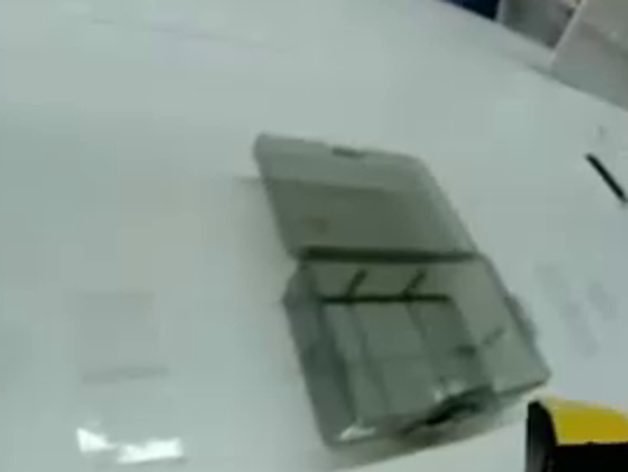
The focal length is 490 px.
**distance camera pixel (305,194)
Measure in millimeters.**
~366 millimeters

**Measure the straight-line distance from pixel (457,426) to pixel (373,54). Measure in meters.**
~0.577 meters

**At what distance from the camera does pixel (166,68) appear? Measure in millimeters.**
~477 millimeters

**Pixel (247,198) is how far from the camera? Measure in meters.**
~0.387 meters

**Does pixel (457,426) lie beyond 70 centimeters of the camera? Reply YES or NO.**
NO

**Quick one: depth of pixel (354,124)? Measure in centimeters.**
~53.7 centimeters

